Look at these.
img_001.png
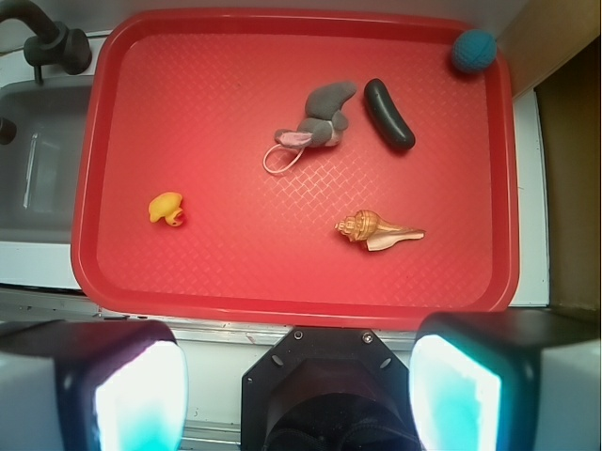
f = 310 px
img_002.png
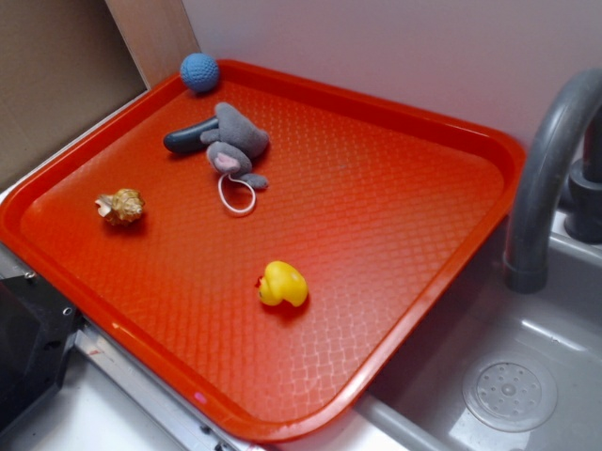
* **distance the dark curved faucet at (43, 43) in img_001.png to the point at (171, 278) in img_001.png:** 0.272 m.
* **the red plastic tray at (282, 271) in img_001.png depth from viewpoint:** 0.295 m.
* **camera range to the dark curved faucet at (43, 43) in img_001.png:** 0.281 m.
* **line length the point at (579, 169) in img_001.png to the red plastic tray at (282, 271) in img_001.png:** 0.291 m.
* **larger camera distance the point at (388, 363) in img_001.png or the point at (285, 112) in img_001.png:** The point at (285, 112) in img_001.png.
